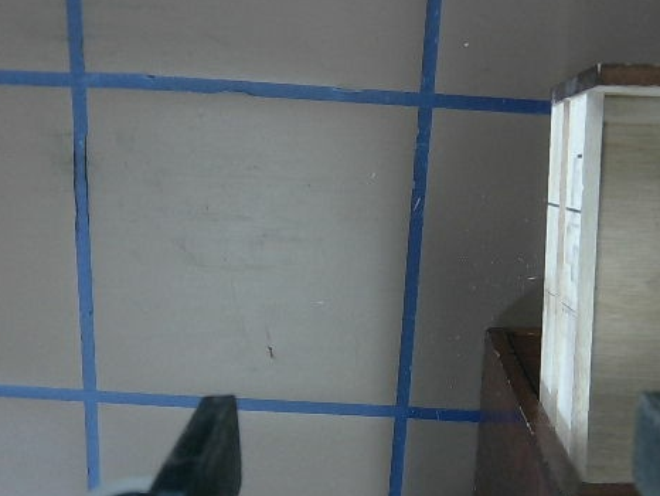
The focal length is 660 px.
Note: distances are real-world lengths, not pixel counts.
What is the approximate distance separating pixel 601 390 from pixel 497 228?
14.8cm

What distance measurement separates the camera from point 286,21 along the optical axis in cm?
44.8

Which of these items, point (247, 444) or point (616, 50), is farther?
point (247, 444)

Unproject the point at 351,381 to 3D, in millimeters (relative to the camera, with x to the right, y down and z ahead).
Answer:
(17, 102, 506)

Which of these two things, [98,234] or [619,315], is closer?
[619,315]

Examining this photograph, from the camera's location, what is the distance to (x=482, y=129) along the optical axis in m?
0.454

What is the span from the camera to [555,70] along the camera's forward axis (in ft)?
1.447

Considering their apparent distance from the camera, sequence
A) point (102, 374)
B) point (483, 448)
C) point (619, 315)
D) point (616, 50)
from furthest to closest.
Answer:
point (102, 374) > point (483, 448) > point (616, 50) > point (619, 315)

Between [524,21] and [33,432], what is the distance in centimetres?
47.6

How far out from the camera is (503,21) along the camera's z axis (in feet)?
1.433

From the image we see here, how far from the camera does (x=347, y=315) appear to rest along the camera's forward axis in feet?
1.620

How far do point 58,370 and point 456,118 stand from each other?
13.82 inches

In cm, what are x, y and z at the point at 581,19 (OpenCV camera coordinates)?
(16.9, -15.5, 43.2)

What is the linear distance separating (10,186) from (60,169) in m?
0.038

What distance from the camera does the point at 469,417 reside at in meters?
0.506

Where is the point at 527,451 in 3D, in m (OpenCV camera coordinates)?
(0.106, 0.110, 0.351)

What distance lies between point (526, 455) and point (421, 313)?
0.507 feet

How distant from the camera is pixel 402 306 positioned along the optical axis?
0.489m

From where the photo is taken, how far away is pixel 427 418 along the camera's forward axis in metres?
0.509

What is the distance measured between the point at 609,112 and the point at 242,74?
25.0 centimetres

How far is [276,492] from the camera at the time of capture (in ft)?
1.749

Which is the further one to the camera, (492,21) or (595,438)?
(492,21)

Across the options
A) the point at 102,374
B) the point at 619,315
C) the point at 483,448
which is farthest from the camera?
the point at 102,374
